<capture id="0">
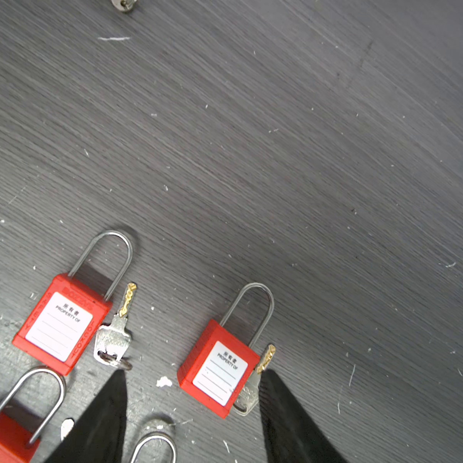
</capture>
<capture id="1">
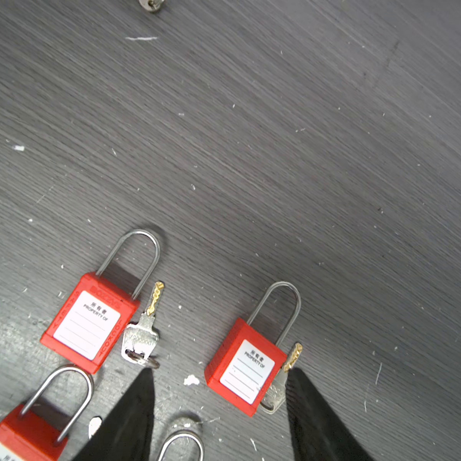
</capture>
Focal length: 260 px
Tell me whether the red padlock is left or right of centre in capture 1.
Left.
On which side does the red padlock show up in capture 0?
Left.
